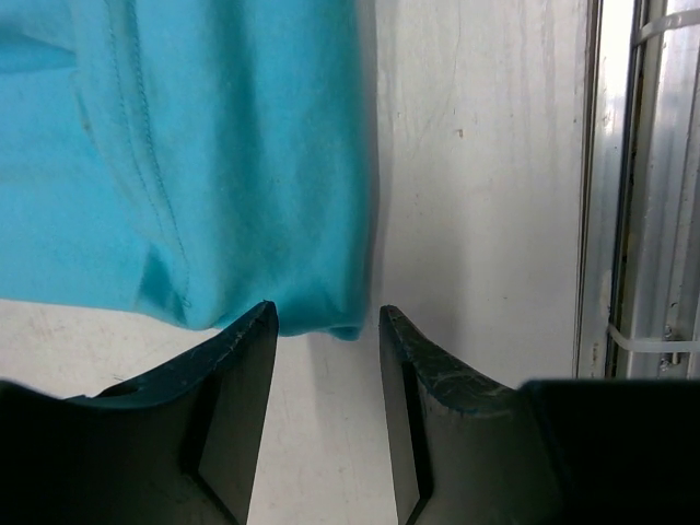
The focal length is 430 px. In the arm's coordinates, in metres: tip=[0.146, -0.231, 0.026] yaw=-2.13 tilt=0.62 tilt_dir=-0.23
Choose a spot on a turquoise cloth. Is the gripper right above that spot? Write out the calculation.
Turquoise cloth: pixel (186, 179)
Spot straight below the gripper: (331, 306)
Gap right in the image ≈ -0.043 m
Gap up in the image ≈ 0.046 m
Image right, in the arm's axes = (cos(yaw), sin(yaw)) = (cos(-2.13), sin(-2.13)) = (-0.531, -0.848)
Image up, in the arm's axes = (-sin(yaw), cos(yaw)) = (0.848, -0.531)
Move = gap right × image right + gap up × image up = -0.043 × (-0.531, -0.848) + 0.046 × (0.848, -0.531) = (0.062, 0.012) m
New position = tip + move = (0.146, -0.231) + (0.062, 0.012) = (0.208, -0.219) m
Length of the move = √(0.062² + 0.012²) = 0.063 m
Lined up (within 0.02 m)? 0.063 ≥ 0.02, so no
